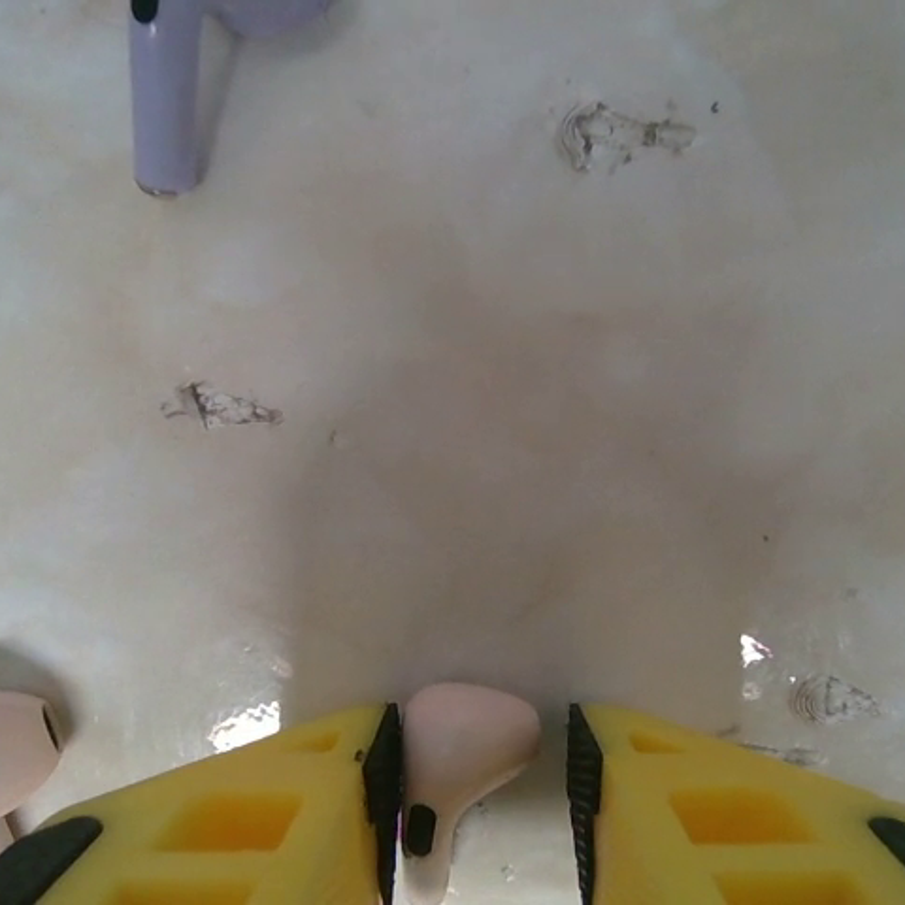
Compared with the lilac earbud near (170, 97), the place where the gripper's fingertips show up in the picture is lower.
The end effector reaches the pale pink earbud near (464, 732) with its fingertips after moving 3 mm left, 5 mm up and 4 mm back.
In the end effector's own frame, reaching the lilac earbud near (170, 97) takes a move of 31 mm left, 73 mm up and 12 mm forward.
